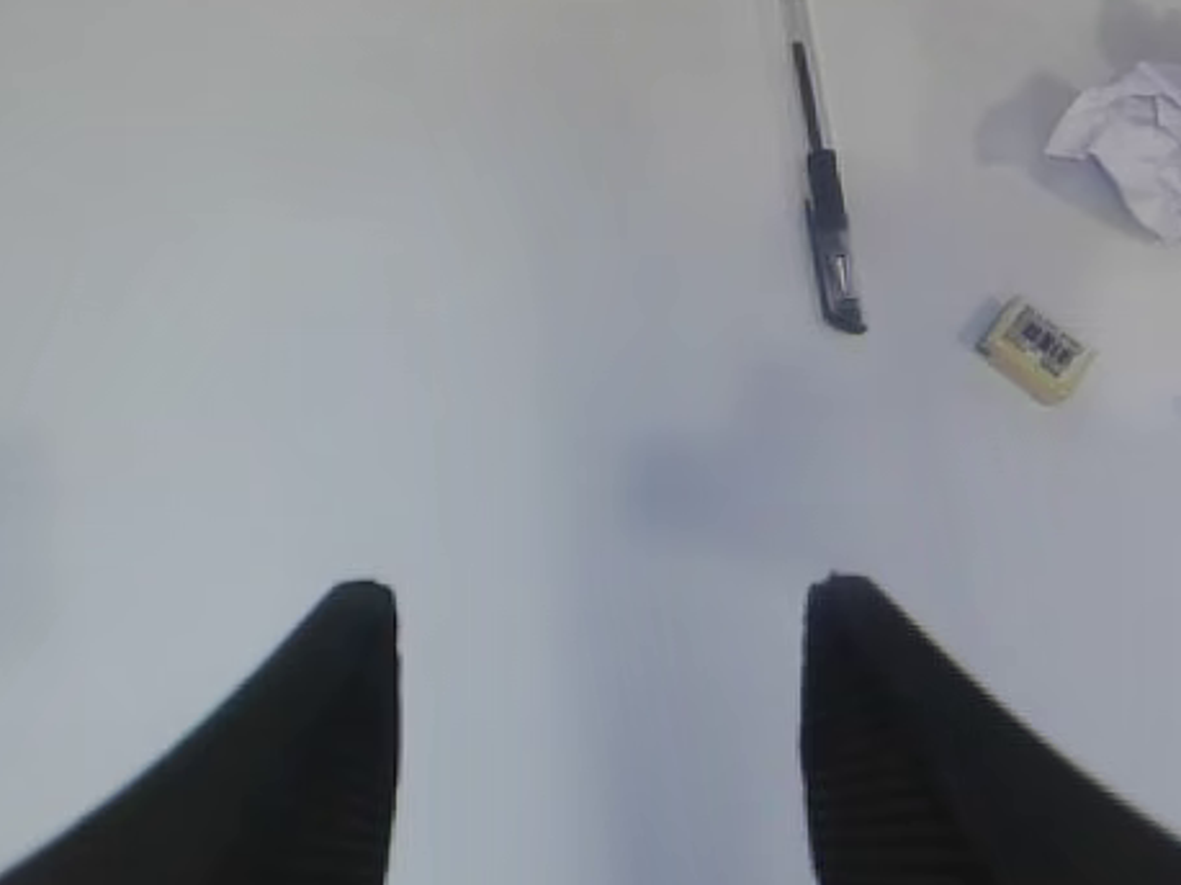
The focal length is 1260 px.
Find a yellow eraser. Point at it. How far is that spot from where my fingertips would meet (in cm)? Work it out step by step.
Where the fingertips would meet: pixel (603, 669), depth ≈ 12.0 cm
Yellow eraser: pixel (1045, 358), depth ≈ 41.8 cm
Ahead = object depth - fingertip depth = 41.8 - 12.0 = 29.8 cm
Right of the fingertips ≈ 15.1 cm
Down from the fingertips ≈ -2.4 cm
Distance = √(ahead² + right² + down²) = √(29.8² + 15.1² + (-2.4)²) = 33.5 cm
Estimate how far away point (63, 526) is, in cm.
37.4
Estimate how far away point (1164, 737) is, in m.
0.392
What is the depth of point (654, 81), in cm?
44.9
